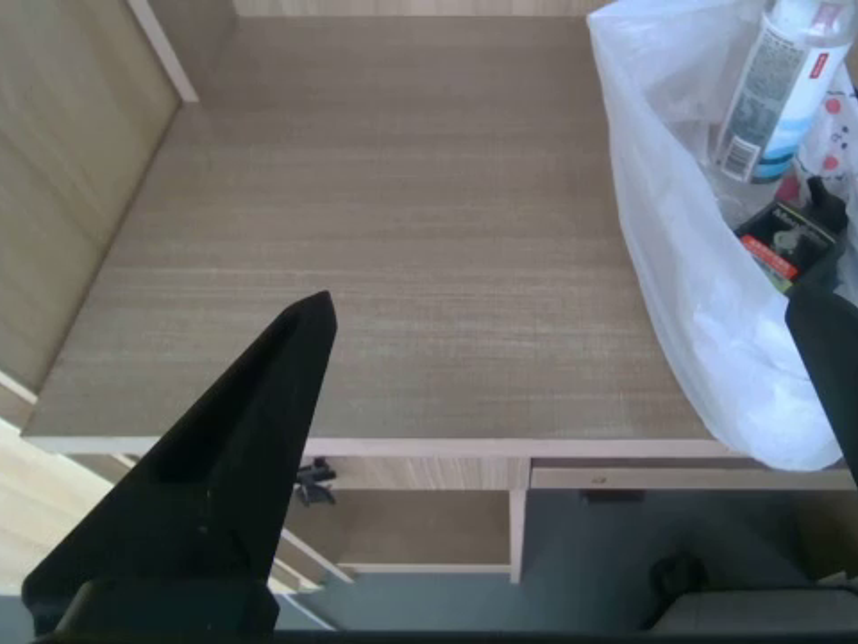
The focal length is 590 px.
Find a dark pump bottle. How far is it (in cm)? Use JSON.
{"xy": [792, 235], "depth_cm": 40.2}
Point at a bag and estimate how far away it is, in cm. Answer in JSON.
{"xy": [669, 43], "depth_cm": 44.4}
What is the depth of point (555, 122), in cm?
52.4
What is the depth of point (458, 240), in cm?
44.7
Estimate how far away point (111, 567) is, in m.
0.07
